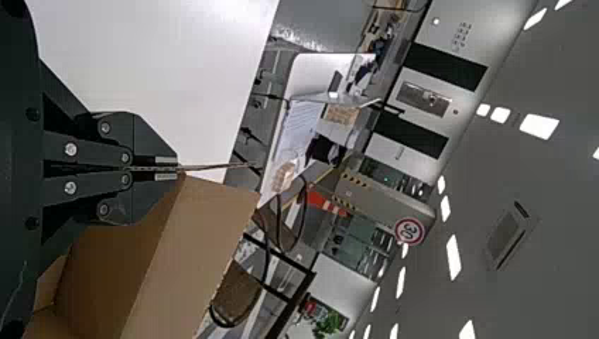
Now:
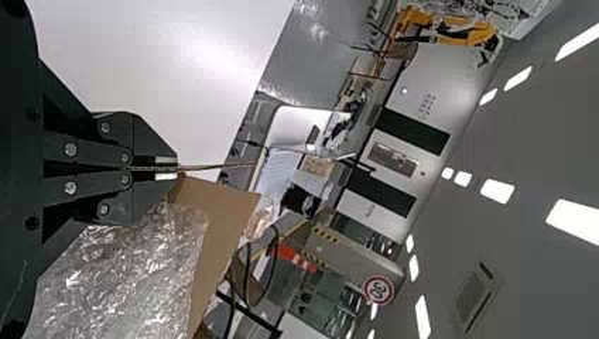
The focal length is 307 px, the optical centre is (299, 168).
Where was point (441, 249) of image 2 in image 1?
[474, 189]
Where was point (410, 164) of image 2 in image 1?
[442, 103]
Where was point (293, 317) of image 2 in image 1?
[326, 257]
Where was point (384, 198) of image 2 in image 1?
[414, 140]
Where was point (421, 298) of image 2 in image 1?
[452, 237]
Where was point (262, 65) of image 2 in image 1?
[270, 13]
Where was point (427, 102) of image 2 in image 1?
[462, 32]
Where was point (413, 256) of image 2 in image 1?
[444, 197]
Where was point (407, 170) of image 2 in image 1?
[439, 109]
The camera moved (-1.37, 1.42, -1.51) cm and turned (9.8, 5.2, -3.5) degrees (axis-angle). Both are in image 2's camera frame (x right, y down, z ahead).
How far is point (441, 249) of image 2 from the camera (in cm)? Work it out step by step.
In image 1: (474, 189)
Lens distortion: small
With the camera's turn undone = (474, 189) rotated by (-9.8, -5.2, 3.5) degrees = (440, 250)
Parallax in x = 440 - 441 = -1 px, too small to triangulate
Depth: about 577.0 cm
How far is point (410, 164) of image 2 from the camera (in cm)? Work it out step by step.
In image 1: (442, 103)
Lens distortion: small
With the camera's turn undone = (442, 103) rotated by (-9.8, -5.2, 3.5) degrees = (409, 165)
Parallax in x = 409 - 410 = -1 px, too small to triangulate
Depth: about 950.6 cm
